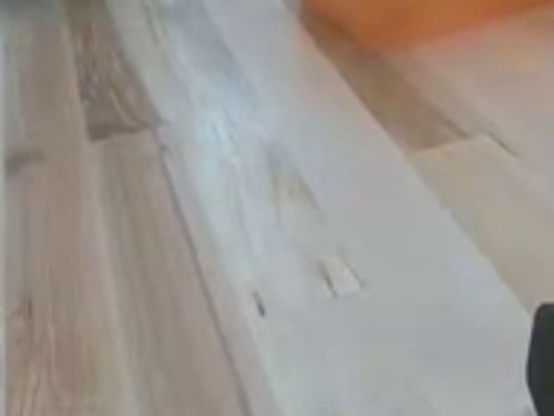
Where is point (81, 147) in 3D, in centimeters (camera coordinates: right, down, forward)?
(-9.9, -3.0, 45.7)

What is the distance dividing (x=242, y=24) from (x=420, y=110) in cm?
16.1

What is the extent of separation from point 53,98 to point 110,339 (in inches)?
8.61

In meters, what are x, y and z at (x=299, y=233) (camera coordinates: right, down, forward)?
(0.008, 0.010, 0.370)

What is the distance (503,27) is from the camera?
1.641 ft

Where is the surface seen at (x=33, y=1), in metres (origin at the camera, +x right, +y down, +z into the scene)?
(-0.179, -0.151, 0.657)

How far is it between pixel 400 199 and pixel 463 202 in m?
0.024

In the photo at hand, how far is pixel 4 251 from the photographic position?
390 millimetres

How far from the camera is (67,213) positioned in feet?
1.337

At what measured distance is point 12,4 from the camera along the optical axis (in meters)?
0.658

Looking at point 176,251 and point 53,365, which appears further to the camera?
point 176,251

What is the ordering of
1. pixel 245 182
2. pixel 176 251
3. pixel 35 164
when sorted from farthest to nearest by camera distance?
pixel 35 164 → pixel 245 182 → pixel 176 251

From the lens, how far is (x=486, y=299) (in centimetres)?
32.4

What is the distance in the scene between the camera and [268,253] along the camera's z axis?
363mm

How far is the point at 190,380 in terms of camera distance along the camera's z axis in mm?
311

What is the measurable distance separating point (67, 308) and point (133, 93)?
182 millimetres

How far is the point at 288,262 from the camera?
35.5 centimetres

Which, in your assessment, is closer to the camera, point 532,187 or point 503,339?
point 503,339

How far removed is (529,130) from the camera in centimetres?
40.9

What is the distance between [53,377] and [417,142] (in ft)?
0.628

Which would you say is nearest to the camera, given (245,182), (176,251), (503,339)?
(503,339)

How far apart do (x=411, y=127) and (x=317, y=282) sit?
114mm

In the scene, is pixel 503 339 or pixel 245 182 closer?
pixel 503 339
